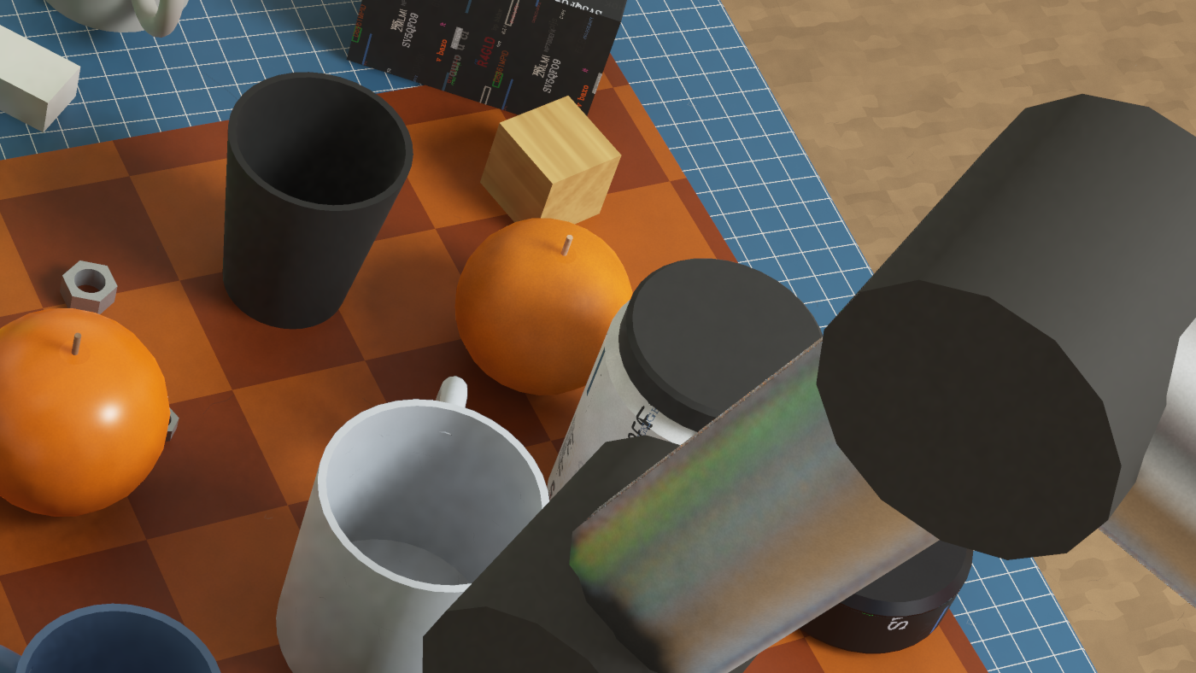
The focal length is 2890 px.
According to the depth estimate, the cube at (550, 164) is 122.8 centimetres from the camera.
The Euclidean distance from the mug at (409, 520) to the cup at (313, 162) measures 16.5 centimetres.
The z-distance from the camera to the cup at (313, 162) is 118.7 centimetres.
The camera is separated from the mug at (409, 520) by 111.6 centimetres.
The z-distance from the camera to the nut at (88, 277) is 117.0 centimetres.
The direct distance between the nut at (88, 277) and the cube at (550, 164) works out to 20.1 centimetres.
